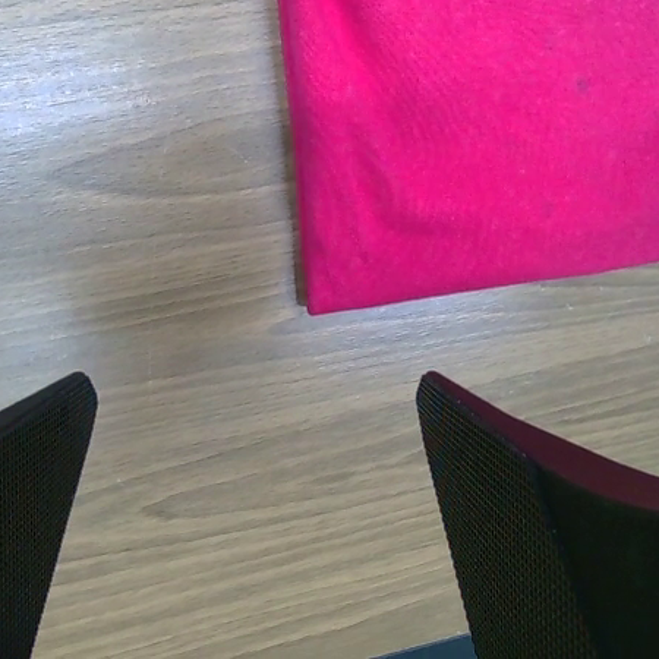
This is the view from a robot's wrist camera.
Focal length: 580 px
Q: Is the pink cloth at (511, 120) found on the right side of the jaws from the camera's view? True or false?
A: True.
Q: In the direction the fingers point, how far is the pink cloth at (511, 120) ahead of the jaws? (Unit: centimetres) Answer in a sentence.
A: Ignoring sideways offset, the pink cloth at (511, 120) is ahead of the fingertips along the gripper's axis by 11.0 centimetres.
